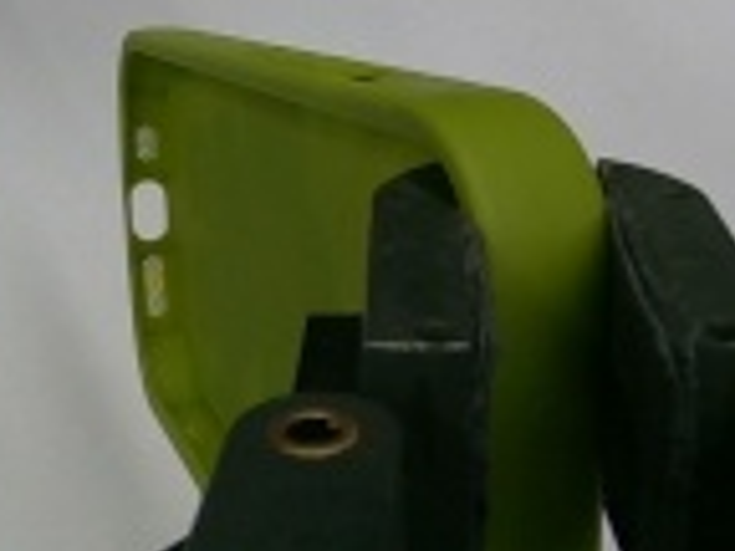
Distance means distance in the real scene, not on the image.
direct distance point (273,461)–point (94,436): 26.3 cm
point (99,48) distance from lens: 39.4 cm
point (671,364) z distance from camera: 7.4 cm
point (94,436) z distance from camera: 31.9 cm
closest to lens, point (273,461) or point (589,359): Point (273,461)
point (727,94) distance from viewpoint: 39.1 cm
depth reading for point (732,339): 7.3 cm
